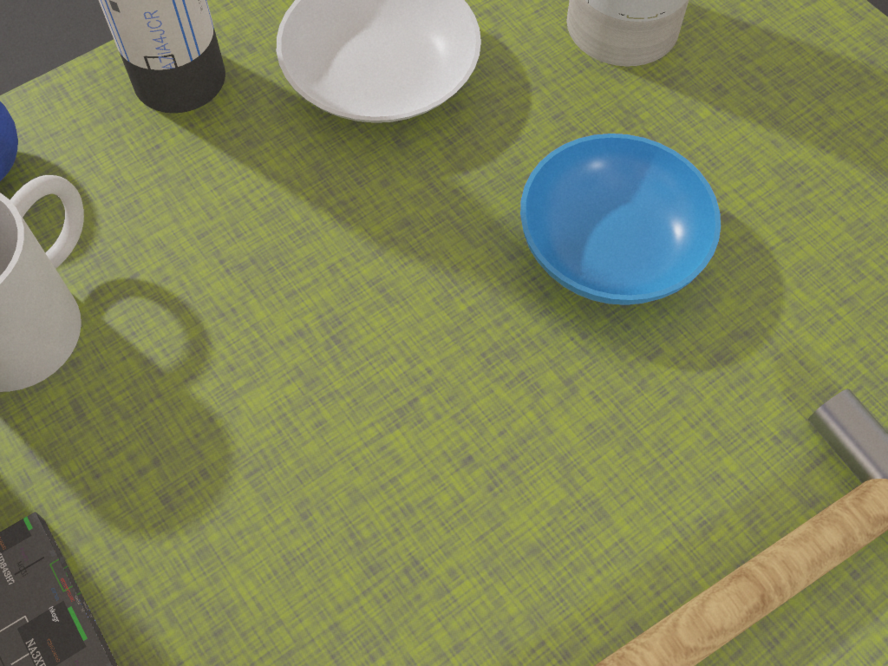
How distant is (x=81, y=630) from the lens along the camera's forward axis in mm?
484

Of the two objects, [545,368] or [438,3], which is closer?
[545,368]

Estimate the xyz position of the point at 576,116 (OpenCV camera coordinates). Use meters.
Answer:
(0.084, -0.138, 0.648)

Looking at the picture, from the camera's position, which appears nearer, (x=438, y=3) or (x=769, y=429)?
(x=769, y=429)

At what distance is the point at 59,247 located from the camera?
570 millimetres

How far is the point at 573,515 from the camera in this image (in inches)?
20.72

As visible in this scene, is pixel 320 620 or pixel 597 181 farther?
pixel 597 181

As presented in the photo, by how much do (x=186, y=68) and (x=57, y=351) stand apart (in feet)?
0.624

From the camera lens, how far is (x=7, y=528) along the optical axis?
50.8 centimetres

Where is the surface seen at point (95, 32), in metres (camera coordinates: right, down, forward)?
(-0.612, -0.528, 1.785)

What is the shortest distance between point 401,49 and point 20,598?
402 millimetres

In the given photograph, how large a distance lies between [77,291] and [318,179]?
0.156 metres

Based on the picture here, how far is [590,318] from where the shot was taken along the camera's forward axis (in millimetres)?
580

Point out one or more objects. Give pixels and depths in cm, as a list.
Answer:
- mug (35,288): 51.4 cm

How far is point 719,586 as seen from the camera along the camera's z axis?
48.9 centimetres

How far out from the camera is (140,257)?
1.961 feet

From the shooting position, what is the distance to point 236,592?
507 mm

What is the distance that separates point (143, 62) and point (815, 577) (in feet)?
1.545
